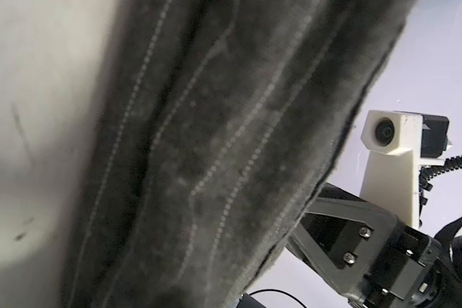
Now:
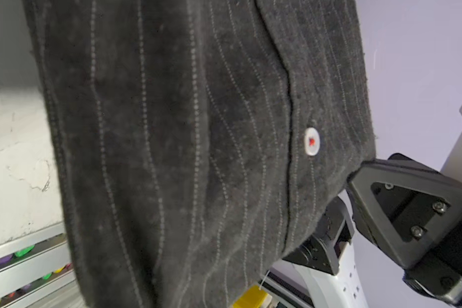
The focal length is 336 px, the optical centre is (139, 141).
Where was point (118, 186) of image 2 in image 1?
moved
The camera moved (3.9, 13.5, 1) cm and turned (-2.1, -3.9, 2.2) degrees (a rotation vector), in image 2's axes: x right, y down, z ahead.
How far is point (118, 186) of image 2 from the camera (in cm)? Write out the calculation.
In image 1: it moved, so can't triangulate
Depth by eye: about 7.9 cm
